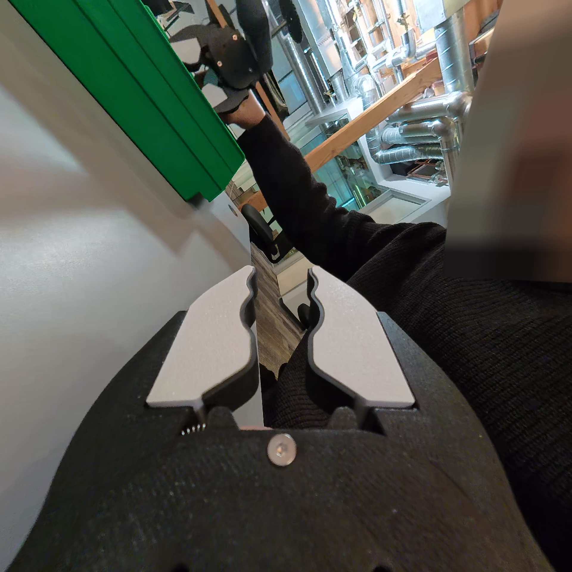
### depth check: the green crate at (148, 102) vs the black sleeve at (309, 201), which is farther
It would be the black sleeve.

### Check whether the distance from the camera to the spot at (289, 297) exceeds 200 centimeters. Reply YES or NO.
YES

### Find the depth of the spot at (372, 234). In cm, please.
I'd estimate 43.3 centimeters.

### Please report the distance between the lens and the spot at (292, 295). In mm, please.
About 3410 millimeters.

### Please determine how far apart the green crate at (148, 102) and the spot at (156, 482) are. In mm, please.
Roughly 355 millimeters.

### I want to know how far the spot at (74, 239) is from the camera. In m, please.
About 0.137 meters from the camera.

